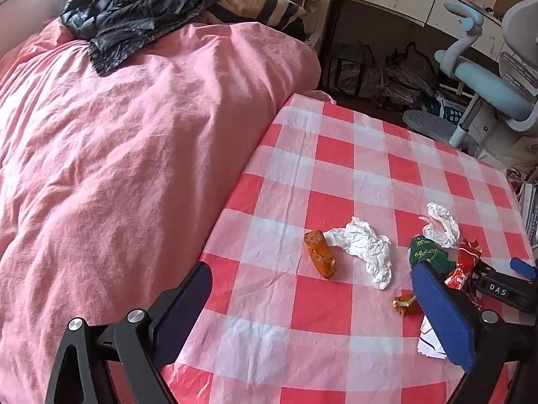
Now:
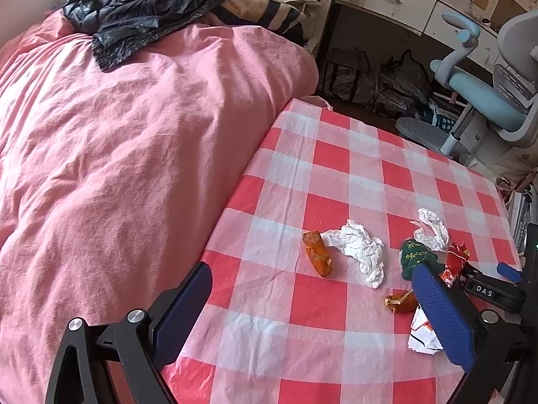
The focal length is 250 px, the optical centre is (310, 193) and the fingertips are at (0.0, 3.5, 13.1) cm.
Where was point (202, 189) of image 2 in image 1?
[199, 189]
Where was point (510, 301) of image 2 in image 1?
[525, 300]
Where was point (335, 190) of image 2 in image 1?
[340, 186]
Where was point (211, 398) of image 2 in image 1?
out of view
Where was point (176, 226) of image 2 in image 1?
[172, 229]
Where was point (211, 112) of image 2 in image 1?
[208, 110]
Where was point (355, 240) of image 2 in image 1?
[360, 239]
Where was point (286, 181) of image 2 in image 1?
[287, 179]
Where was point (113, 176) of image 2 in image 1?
[107, 179]
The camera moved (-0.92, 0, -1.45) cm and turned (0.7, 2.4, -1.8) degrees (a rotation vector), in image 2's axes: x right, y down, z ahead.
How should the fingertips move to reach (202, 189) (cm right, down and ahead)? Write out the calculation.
In image 1: (199, 189)
Lens distortion: small
Corrected for the turn = (199, 189) rotated by (-0.7, -2.4, 1.8) degrees = (186, 188)
Disparity in x = 186 - 202 = -16 px
Pixels from centre = 186 - 310 = -124 px
Depth = (focal length * move right - pixels from centre * move ahead) / disparity = (250 * (-0.92) - (-124) * (-1.45)) / (-16) = (-230 - 179.8) / (-16) = -409.8 / (-16) = 25.6 cm
Right of the camera ~ -11.9 cm
Down from the camera ~ -0.5 cm
From the fingertips = (right, down, depth) - fingertips = (-11.9, -0.5, 25.6) - (0.0, 3.5, 13.1) = (-11.9, -4.0, 12.5) cm
Would the fingertips close on that exact spot? no
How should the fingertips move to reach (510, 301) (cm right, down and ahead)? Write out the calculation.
In image 1: (525, 300)
Lens distortion: too large to triangulate
Depth by eye ~ 18.6 cm
Right of the camera ~ 21.7 cm
Down from the camera ~ 11.7 cm
From the fingertips = (right, down, depth) - fingertips = (21.7, 11.7, 18.6) - (0.0, 3.5, 13.1) = (21.7, 8.2, 5.5) cm
Would the fingertips close on that exact spot? no
